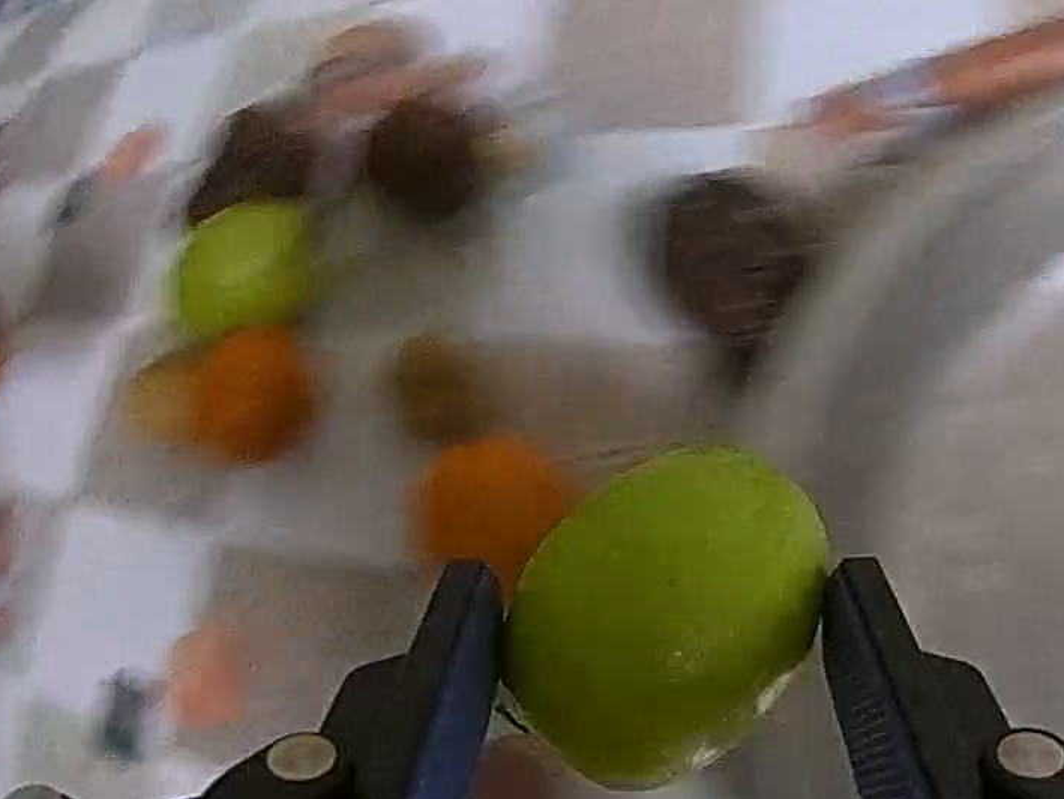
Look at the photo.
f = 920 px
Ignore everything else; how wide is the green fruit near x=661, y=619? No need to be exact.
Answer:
5 centimeters or so.
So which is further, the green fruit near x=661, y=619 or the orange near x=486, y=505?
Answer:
The farther one is the orange.
